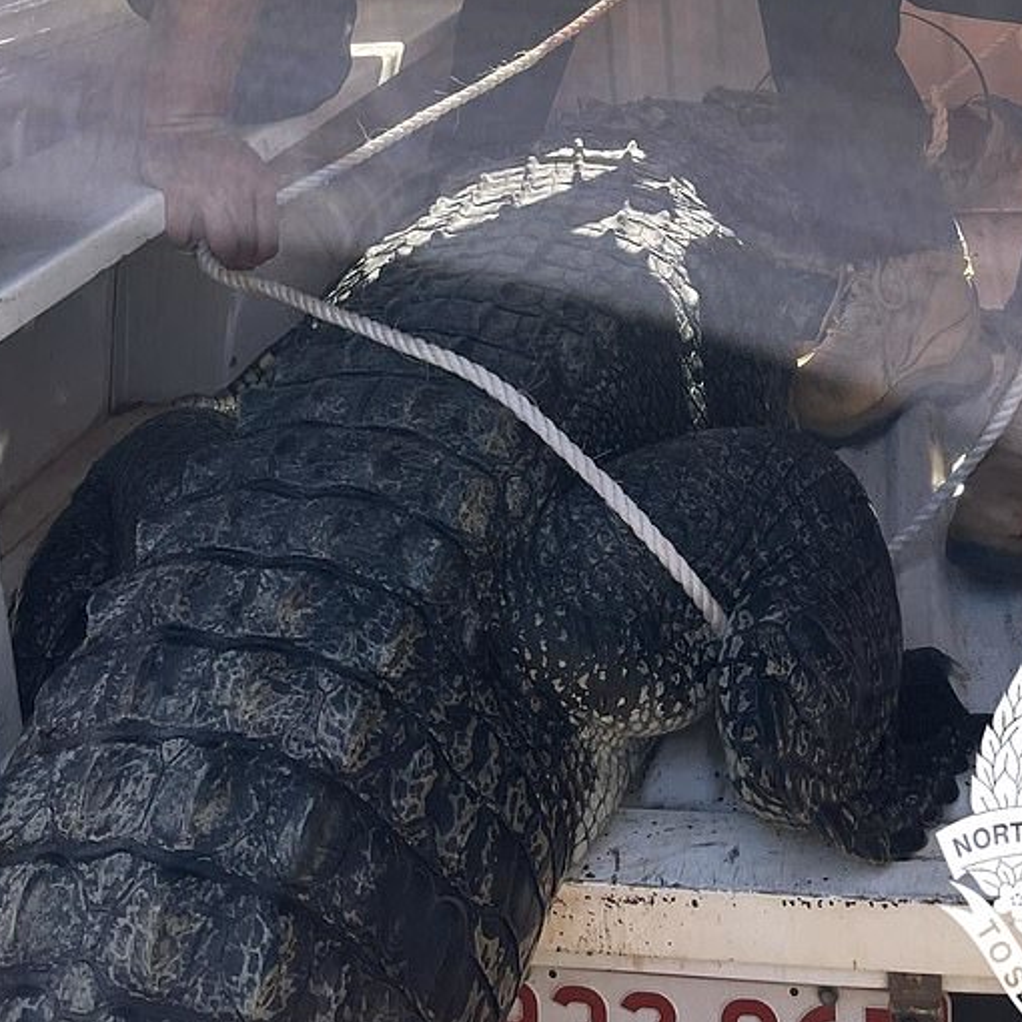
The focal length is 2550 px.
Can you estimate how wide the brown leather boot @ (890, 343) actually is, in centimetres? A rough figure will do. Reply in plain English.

The width of the brown leather boot @ (890, 343) is 11 centimetres.

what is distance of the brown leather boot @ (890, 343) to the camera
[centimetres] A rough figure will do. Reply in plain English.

In camera coordinates, the brown leather boot @ (890, 343) has a depth of 191 centimetres.

